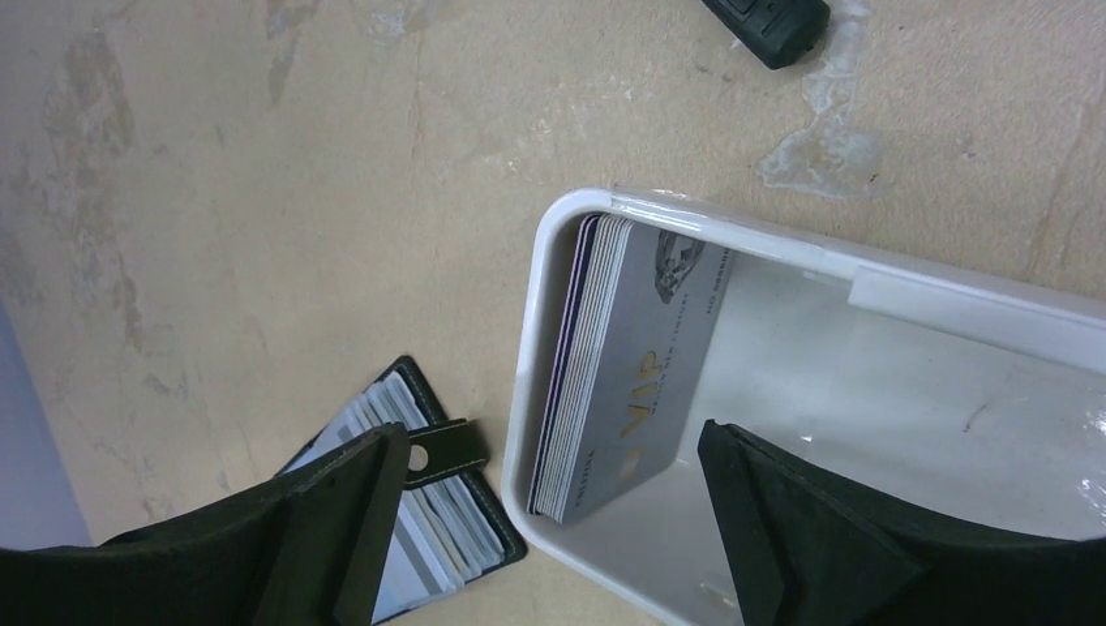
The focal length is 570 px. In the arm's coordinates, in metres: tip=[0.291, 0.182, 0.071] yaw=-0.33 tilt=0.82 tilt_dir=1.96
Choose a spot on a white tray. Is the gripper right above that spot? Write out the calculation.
White tray: at (912, 368)
Spot straight below the gripper: (558, 456)
Offset right in the image ≈ 0.076 m
Offset up in the image ≈ 0.022 m
Image right, in the arm's axes = (cos(yaw), sin(yaw)) = (cos(-0.33), sin(-0.33)) = (0.946, -0.324)
Image up, in the arm's axes = (-sin(yaw), cos(yaw)) = (0.324, 0.946)
Move = offset right × image right + offset up × image up = 0.076 × (0.946, -0.324) + 0.022 × (0.324, 0.946) = (0.079, -0.004) m
Target = tip + move = (0.291, 0.182) + (0.079, -0.004) = (0.370, 0.178) m
Length of the move = √(0.079² + (-0.004)²) = 0.079 m
Lined up (within 0.02 m)? 0.079 ≥ 0.02, so no
